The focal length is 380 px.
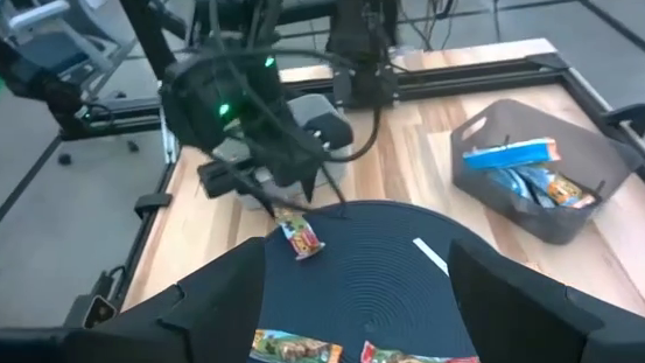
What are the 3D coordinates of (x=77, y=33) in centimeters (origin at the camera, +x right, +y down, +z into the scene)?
(-125.0, -75.6, 192.1)

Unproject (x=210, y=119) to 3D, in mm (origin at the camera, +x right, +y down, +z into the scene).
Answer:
(-98, -54, 333)

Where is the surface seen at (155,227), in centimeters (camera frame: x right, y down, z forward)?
(-26.1, 7.1, 59.0)

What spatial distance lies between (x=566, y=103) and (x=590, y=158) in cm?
20.6

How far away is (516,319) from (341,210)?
19.21 inches

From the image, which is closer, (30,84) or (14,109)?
(30,84)

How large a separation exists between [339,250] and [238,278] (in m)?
0.441

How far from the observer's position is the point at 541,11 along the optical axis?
2.816 metres

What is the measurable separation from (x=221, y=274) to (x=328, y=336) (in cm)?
38.7

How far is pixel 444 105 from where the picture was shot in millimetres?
713

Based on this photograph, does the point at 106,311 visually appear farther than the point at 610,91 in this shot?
No

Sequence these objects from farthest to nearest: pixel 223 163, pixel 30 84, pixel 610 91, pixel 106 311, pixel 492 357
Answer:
pixel 610 91 > pixel 30 84 > pixel 106 311 > pixel 223 163 > pixel 492 357

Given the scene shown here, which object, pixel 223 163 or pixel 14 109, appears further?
pixel 14 109

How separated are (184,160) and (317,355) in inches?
17.75

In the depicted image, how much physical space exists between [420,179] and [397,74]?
289mm

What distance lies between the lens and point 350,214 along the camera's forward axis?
556mm

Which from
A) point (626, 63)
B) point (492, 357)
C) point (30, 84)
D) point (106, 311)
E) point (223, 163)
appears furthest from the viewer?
point (626, 63)

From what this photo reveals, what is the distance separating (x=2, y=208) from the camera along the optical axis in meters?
2.000

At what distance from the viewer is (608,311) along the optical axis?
2.53 inches

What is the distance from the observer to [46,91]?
713 mm

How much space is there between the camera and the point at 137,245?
567 millimetres

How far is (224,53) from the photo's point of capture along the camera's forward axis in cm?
33.9

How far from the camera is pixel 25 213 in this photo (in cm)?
196.4
